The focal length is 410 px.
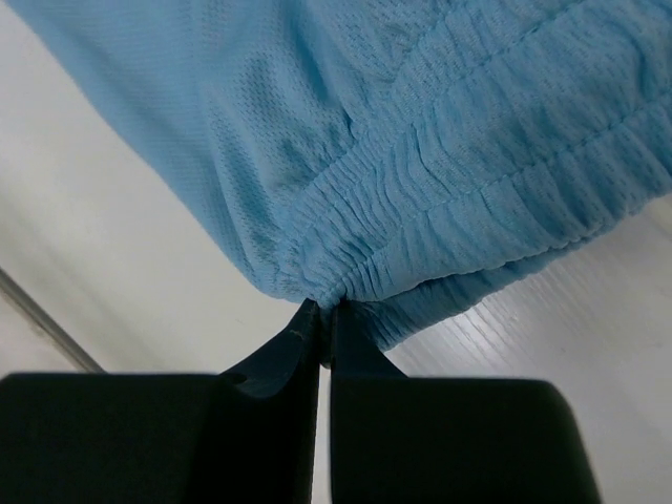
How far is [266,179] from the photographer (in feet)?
0.475

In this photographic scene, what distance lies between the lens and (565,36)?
102 millimetres

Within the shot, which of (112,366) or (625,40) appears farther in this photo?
(112,366)

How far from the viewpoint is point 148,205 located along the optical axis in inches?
8.03

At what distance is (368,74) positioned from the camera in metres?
0.126

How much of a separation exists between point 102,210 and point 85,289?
0.068 m

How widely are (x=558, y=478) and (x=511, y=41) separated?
0.111m

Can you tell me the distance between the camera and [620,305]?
14.6 cm

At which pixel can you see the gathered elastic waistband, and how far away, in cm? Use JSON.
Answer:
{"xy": [473, 201], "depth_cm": 11.7}

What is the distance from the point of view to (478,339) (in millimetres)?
173

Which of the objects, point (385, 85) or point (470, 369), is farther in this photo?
point (470, 369)

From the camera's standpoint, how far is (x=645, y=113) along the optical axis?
102 mm

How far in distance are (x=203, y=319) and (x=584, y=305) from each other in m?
0.185

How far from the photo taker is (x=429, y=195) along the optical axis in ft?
0.396

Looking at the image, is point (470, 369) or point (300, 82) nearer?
point (300, 82)

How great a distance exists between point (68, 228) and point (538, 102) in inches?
9.72

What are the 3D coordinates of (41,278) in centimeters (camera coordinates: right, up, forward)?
(-20.0, -2.0, 26.8)

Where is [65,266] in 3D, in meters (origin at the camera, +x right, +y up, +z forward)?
(-0.173, -0.011, 0.252)
